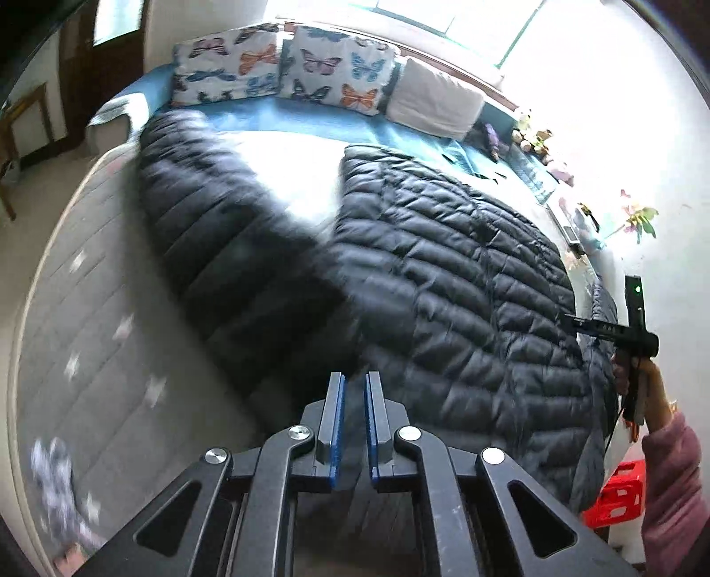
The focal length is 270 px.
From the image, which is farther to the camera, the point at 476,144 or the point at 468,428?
the point at 476,144

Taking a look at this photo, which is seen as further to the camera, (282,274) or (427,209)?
(427,209)

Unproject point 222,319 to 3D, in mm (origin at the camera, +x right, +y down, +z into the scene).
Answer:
(-109, 11, 205)

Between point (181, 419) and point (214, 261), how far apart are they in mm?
153

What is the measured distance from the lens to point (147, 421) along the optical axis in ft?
0.63

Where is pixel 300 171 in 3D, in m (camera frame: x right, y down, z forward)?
(-0.091, -0.219, 0.401)

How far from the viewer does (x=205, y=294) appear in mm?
204

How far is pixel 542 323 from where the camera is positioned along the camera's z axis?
35.7 centimetres

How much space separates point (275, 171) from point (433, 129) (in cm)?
170.6

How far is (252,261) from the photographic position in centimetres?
20.6

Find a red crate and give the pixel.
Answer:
(617,493)

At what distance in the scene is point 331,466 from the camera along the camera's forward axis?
0.226 ft

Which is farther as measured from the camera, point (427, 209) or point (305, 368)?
point (427, 209)

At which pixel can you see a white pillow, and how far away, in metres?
[435,98], 1.423 metres

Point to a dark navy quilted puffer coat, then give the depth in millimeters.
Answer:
(444, 275), 315 millimeters

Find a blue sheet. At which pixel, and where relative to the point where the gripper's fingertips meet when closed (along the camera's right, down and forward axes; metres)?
[311,120], offset (-0.248, -1.060, 1.122)

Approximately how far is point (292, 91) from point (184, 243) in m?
1.71

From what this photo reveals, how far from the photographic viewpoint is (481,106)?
1.44m

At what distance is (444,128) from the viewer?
1.57m

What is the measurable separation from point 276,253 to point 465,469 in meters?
0.19

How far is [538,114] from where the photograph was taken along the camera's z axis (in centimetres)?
155.8
